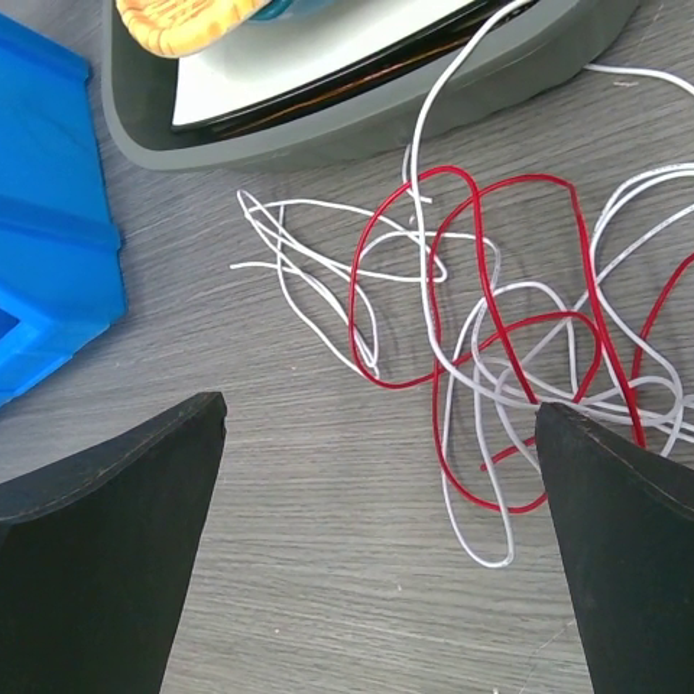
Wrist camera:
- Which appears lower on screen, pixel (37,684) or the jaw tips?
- Pixel (37,684)
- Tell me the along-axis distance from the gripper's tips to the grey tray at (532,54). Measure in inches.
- 3.8 inches
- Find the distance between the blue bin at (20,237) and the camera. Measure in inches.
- 11.9 inches
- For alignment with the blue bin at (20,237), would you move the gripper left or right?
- Left
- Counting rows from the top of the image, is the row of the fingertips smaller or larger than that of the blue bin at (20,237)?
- Larger
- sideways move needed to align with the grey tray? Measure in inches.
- Right by 1.8 inches
